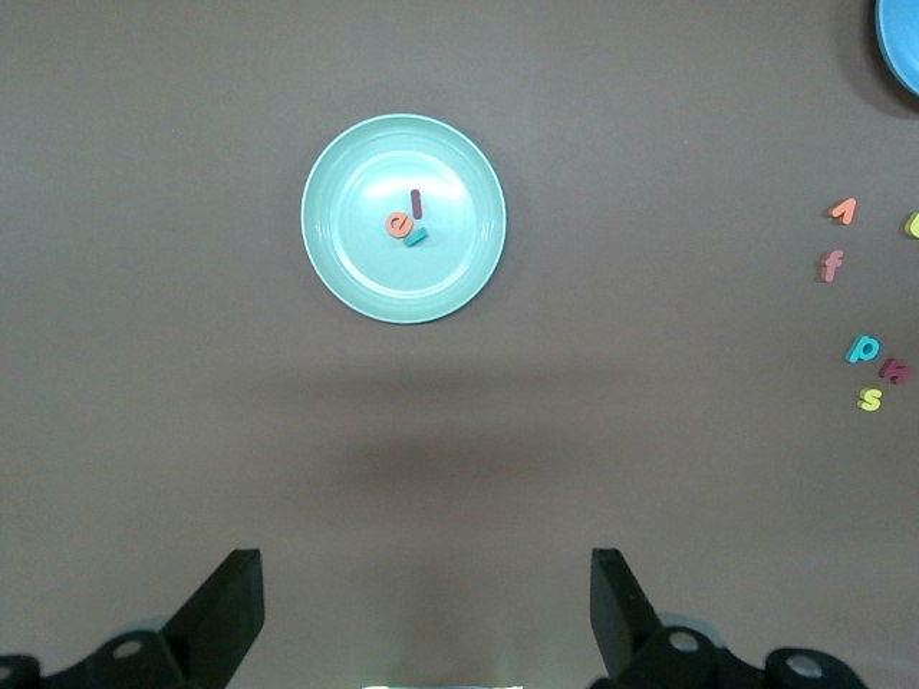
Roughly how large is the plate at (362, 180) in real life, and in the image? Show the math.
Physical size ≈ 19.8 cm
Opposite edges: (403, 114), (403, 322)
Size in pixels = 322 - 114 = 208 px
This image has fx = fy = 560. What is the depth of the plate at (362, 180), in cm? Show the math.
Distance from the camera = focal length · physical size / size in pixels = 560 · 19.8 / 208 = 53.3 cm
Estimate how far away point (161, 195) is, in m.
0.55
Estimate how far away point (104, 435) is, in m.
0.59
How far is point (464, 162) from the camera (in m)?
0.54
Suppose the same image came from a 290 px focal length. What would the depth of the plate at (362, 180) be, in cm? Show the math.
Distance from the camera = focal length · physical size / size in pixels = 290 · 19.8 / 208 = 27.6 cm
